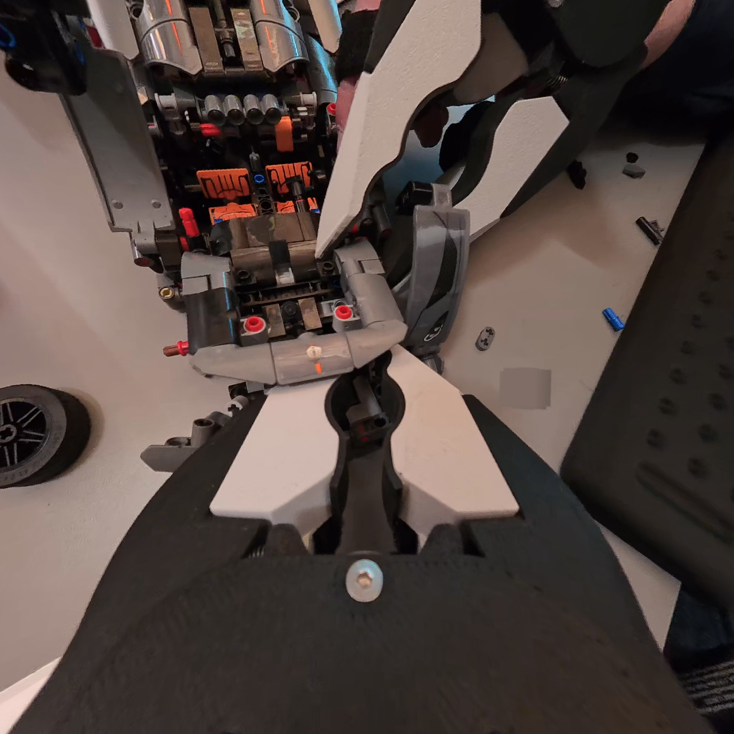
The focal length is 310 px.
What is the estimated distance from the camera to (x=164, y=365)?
0.157 meters

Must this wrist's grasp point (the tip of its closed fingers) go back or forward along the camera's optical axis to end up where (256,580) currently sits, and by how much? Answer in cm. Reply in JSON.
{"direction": "back", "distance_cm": 10.3}

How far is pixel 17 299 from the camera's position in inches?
6.17

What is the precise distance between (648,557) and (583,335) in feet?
0.414

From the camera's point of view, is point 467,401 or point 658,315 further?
point 658,315

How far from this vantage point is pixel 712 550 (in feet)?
0.484

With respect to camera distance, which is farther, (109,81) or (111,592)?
(109,81)

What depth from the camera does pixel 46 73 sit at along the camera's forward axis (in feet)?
0.271

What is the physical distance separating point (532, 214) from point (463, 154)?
0.359ft

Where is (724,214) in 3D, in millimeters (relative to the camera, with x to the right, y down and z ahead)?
(257, -109, 221)

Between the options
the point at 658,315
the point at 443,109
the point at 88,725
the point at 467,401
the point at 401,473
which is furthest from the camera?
the point at 658,315

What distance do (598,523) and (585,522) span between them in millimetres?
140

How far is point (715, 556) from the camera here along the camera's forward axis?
5.78 inches

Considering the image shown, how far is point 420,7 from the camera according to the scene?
0.321 ft

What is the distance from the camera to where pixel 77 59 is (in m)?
0.086

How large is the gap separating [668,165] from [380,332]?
333mm

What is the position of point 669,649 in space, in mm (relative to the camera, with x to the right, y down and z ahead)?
(154, 144, 157)

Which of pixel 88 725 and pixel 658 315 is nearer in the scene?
pixel 88 725

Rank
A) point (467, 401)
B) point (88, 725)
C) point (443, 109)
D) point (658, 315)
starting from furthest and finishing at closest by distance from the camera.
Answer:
point (658, 315), point (443, 109), point (467, 401), point (88, 725)

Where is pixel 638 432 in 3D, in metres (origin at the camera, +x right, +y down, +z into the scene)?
(0.143, 0.035, 0.163)

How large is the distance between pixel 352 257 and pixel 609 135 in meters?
0.292

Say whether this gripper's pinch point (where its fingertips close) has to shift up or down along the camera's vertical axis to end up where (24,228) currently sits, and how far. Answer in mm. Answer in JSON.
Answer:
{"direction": "up", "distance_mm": 60}

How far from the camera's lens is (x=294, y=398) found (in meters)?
0.094

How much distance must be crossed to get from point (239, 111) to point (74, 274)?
12.3 centimetres

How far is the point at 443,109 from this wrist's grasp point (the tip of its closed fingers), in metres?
0.133

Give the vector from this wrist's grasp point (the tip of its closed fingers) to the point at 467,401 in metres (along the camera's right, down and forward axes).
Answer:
(0.030, 0.026, -0.060)

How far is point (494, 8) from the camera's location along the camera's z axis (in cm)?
10.8
